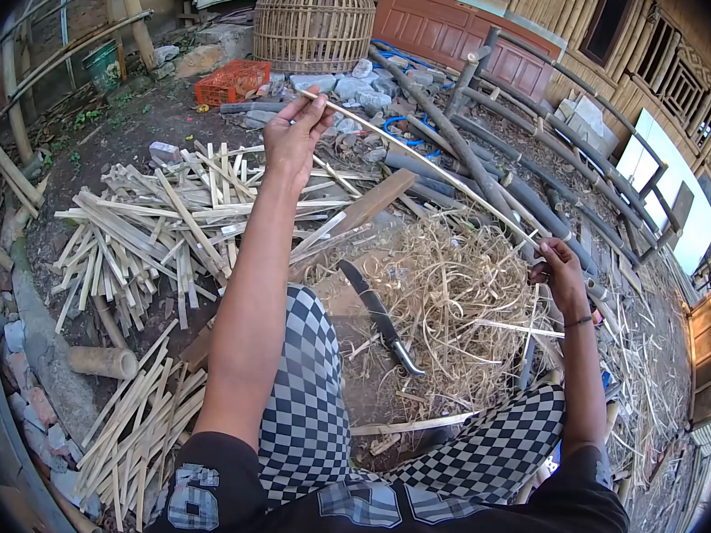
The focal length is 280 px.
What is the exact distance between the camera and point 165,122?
1.012 meters

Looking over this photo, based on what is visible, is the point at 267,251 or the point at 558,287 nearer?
the point at 267,251

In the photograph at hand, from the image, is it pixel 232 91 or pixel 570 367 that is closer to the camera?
pixel 570 367

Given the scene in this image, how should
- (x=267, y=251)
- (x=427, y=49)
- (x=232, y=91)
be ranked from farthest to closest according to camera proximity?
(x=427, y=49) → (x=232, y=91) → (x=267, y=251)

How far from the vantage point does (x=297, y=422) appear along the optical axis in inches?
13.13

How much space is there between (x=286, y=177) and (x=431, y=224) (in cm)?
71.3

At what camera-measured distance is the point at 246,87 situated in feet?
3.975

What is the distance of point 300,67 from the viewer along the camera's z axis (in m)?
1.345

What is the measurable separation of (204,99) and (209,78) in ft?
0.443

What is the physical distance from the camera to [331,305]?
757 mm

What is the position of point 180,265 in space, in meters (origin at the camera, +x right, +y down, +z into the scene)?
(-0.474, 0.000, 0.644)

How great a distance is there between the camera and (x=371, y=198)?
0.932 meters

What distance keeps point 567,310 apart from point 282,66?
1835mm

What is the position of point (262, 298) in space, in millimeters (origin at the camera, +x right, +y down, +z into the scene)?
(-105, 36, 298)

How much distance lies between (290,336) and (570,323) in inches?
17.53

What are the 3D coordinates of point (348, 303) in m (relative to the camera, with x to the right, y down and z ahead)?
(-0.020, 0.102, 0.762)

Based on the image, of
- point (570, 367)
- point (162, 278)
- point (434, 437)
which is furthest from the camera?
point (162, 278)

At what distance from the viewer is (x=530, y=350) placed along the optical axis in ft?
2.583

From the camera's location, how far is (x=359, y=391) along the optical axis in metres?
0.662

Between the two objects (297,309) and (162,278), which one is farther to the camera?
(162,278)

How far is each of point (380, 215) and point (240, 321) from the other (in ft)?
2.467

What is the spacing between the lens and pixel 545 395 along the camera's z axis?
348mm

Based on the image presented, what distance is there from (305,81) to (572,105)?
8.399ft
